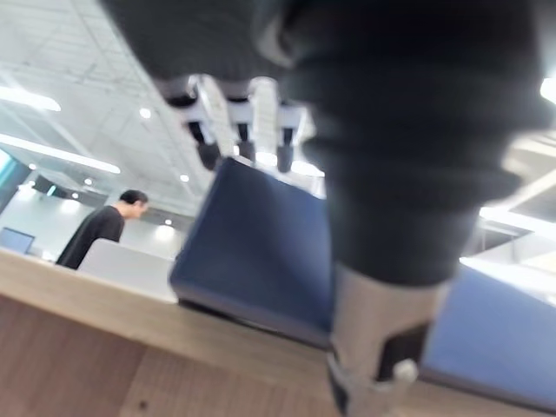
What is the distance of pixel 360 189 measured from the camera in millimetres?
59

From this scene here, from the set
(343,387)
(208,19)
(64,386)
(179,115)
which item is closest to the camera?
(208,19)

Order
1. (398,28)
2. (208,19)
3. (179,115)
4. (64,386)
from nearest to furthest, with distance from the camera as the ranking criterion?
1. (398,28)
2. (208,19)
3. (179,115)
4. (64,386)

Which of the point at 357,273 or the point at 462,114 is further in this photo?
the point at 357,273

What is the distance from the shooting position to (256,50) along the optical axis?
0.073m

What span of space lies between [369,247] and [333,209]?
0.013 m

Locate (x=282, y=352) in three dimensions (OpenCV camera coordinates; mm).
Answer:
(0, 54, 101)

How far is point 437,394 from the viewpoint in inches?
4.40

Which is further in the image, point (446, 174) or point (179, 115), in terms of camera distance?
point (179, 115)

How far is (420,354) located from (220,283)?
6.9cm

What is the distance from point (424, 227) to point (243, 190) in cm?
7.7

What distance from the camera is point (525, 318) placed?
0.142 m

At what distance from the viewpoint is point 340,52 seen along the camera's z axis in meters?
0.050

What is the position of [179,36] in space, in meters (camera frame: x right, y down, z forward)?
(-0.030, -0.050, 0.075)

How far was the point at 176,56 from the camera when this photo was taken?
0.274 ft

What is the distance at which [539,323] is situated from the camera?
5.68 inches

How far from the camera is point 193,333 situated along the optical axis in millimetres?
100

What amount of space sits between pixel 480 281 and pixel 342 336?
0.359 feet

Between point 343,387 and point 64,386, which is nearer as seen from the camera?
point 343,387

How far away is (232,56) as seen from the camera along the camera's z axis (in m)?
0.079

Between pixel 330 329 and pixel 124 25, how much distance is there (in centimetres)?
11.7

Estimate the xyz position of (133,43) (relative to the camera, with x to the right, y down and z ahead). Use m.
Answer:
(-0.046, -0.052, 0.081)

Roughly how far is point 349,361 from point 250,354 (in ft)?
0.125
